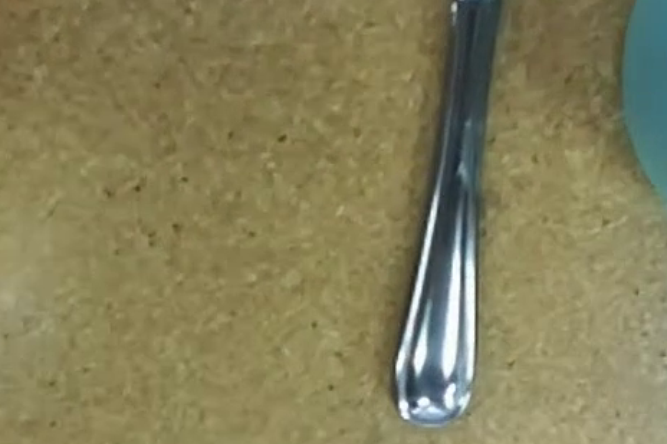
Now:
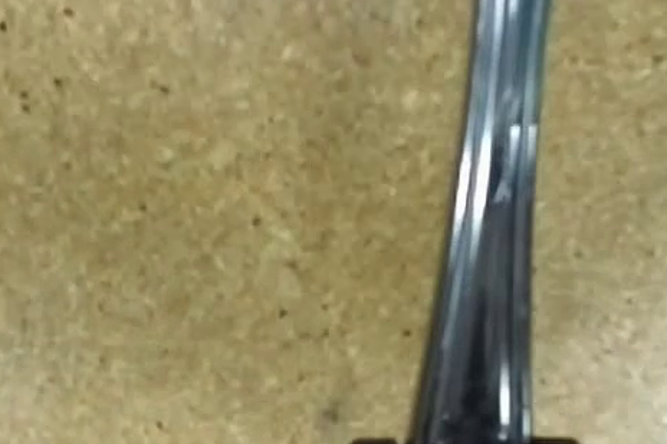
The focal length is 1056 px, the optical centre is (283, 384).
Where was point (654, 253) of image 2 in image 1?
[599, 353]
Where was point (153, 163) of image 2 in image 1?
[241, 283]
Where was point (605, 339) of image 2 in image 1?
[562, 411]
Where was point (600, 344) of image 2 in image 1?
[557, 414]
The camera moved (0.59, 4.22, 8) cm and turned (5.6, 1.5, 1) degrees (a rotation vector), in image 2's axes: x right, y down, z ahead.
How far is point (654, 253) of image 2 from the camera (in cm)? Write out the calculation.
In image 1: (599, 353)
Lens distortion: small
Without the rotation = (599, 353) rotated by (-5.6, -1.5, -1) degrees = (570, 451)
Parallax in y = 451 - 253 = 198 px
Pixels from centre = 451 - 384 = 67 px
Depth = (focal length * move down - pixels from centre * move ahead) / parallax = (1056 * 4.22 - 67 * 8) / 198 = (4456.32 - 536) / 198 = 3920.32 / 198 = 19.8 cm
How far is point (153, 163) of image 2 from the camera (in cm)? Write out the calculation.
In image 1: (241, 283)
Lens distortion: small
Without the rotation = (241, 283) rotated by (-5.6, -1.5, -1) degrees = (213, 387)
Parallax in y = 387 - 163 = 224 px
Pixels from centre = 387 - 384 = 3 px
Depth = (focal length * move down - pixels from centre * move ahead) / parallax = (1056 * 4.22 - 3 * 8) / 224 = (4456.32 - 24) / 224 = 4432.32 / 224 = 19.8 cm
